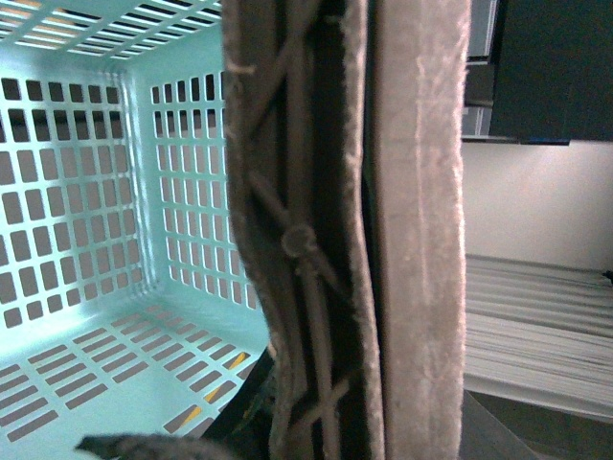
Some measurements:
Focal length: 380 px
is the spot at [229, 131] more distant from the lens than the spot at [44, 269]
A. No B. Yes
A
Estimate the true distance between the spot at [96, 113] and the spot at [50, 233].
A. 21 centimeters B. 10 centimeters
B
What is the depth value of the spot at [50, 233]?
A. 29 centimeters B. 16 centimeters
A
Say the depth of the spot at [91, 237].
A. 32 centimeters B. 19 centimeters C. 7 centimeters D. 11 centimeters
A
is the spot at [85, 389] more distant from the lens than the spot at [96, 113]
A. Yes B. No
B
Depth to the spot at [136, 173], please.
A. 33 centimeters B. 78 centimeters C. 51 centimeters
A
